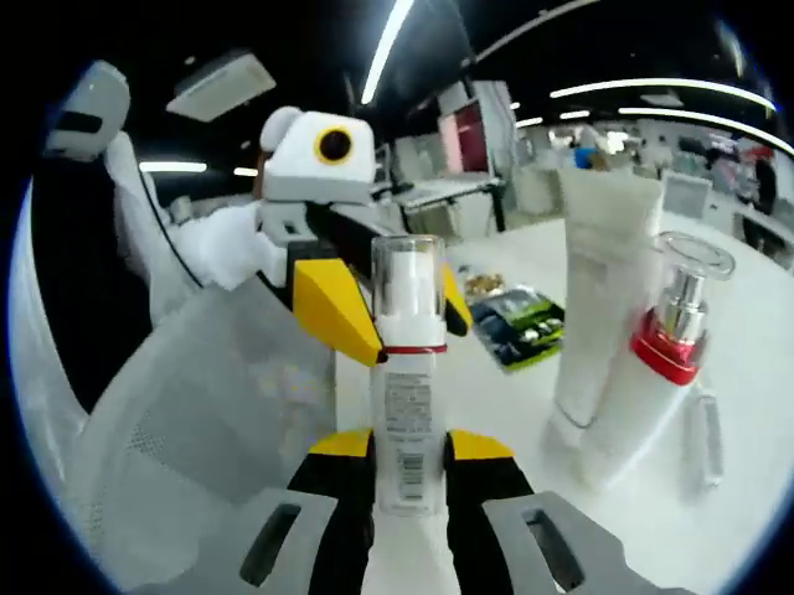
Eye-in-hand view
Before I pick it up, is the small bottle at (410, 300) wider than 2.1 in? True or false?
False
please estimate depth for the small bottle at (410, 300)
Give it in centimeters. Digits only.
8.9
